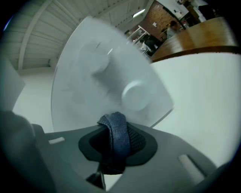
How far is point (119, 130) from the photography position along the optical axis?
88mm

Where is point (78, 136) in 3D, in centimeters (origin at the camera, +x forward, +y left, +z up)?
(4.9, 4.9, -4.8)

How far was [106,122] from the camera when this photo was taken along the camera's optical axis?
93 mm

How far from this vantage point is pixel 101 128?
7.8cm

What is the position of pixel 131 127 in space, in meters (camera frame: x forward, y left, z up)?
(0.092, -0.018, -0.056)

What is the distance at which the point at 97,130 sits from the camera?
0.229 ft

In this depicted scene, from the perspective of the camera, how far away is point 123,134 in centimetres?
8.7

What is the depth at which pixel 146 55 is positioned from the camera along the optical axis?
2004 mm

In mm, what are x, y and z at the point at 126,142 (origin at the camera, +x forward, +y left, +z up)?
(83, -11, -82)

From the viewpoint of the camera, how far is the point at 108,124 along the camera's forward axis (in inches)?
3.48

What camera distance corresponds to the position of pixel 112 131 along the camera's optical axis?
0.283ft

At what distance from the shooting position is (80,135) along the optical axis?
5.1 cm
